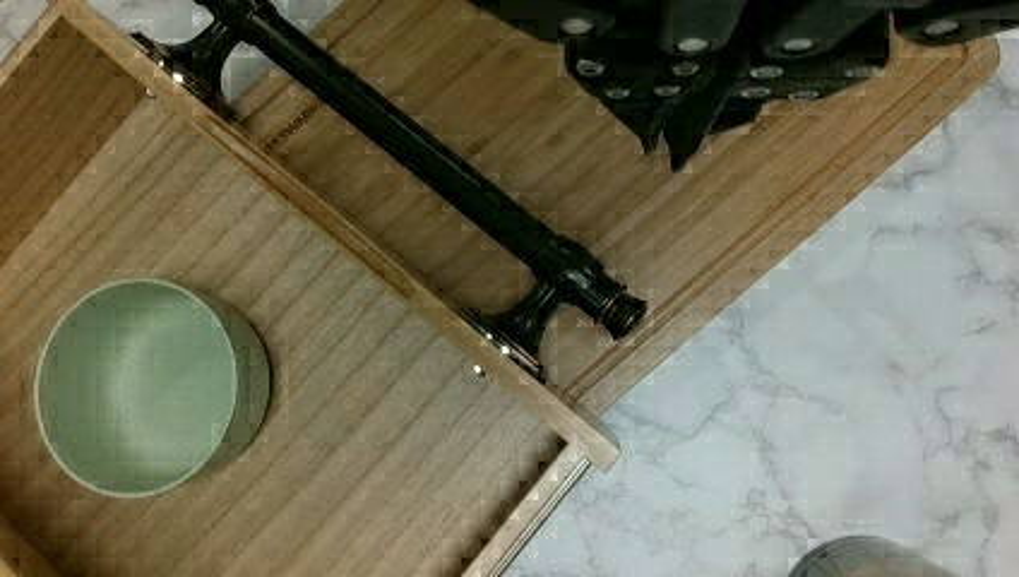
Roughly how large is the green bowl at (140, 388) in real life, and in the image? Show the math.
True size ≈ 12.0 cm
Edges: (34, 388), (270, 388)
Apparent size = 270 - 34 = 236 px
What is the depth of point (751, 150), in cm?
43.0
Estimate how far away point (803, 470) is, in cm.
42.6
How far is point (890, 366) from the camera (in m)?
0.426
